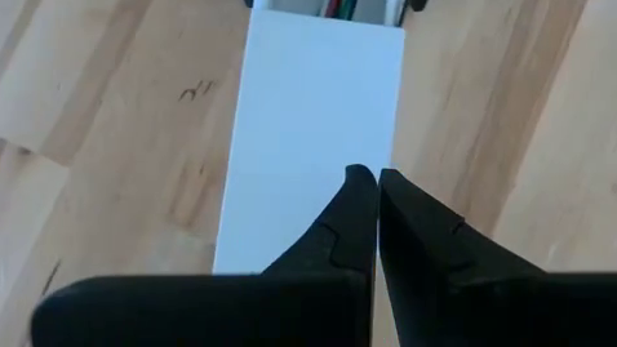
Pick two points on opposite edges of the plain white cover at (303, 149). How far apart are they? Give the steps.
Physical size ≈ 4.4 cm
Edge pixels: (233, 139), (389, 162)
Size in pixels = sqrt((389 - 233)^2 + (162 - 139)^2) = 158 px
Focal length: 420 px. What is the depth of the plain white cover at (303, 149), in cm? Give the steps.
Distance from the camera = focal length * physical size / size in pixels = 420 * 4.4 / 158 = 11.7 cm
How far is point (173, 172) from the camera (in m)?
0.178
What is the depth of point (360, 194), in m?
0.087
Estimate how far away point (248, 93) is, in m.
0.120
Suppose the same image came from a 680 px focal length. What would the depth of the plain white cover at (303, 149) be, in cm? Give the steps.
Distance from the camera = focal length * physical size / size in pixels = 680 * 4.4 / 158 = 18.9 cm
